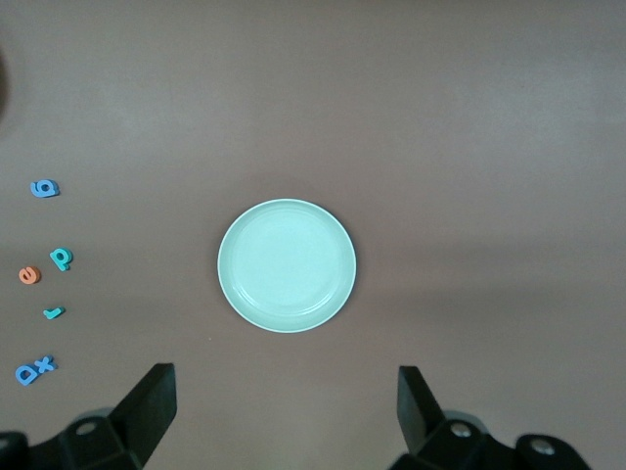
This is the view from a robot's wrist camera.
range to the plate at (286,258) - 22in.
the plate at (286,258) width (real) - 8in.
